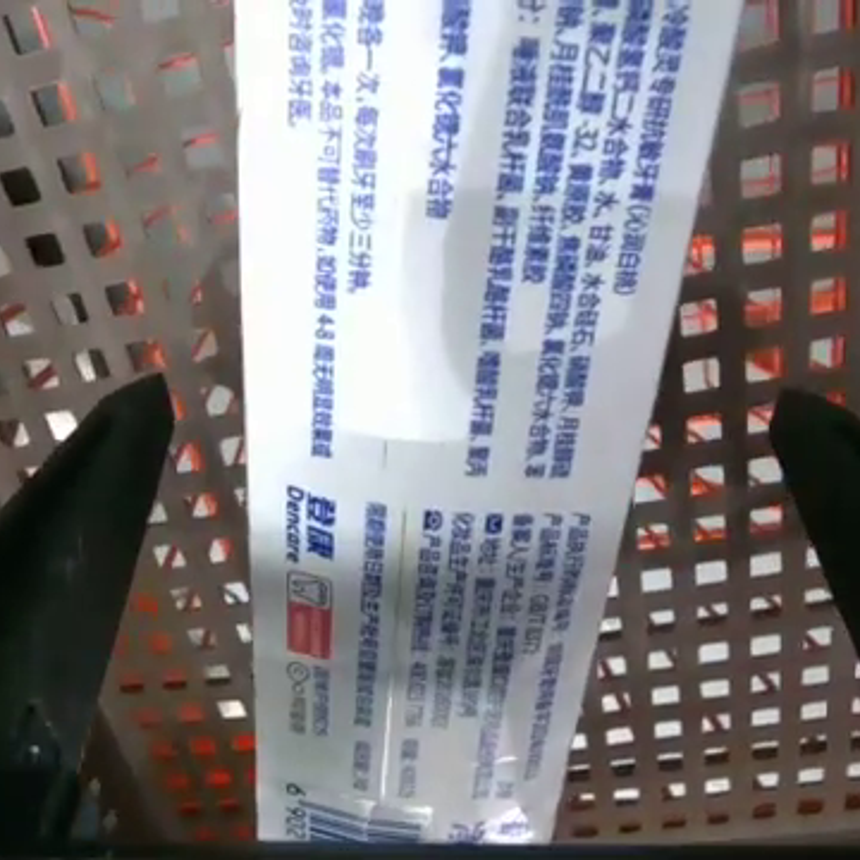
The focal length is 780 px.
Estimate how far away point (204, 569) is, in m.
0.169
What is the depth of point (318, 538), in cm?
8.8
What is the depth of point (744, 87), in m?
0.125
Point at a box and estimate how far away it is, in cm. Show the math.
Position in the image: (462, 407)
Edge pixels: (247, 421), (648, 421)
Size in pixels = 648 - 247 = 401 px
Physical size: about 4.2 cm
Distance from the camera = focal length * physical size / size in pixels = 780 * 4.2 / 401 = 8.2 cm
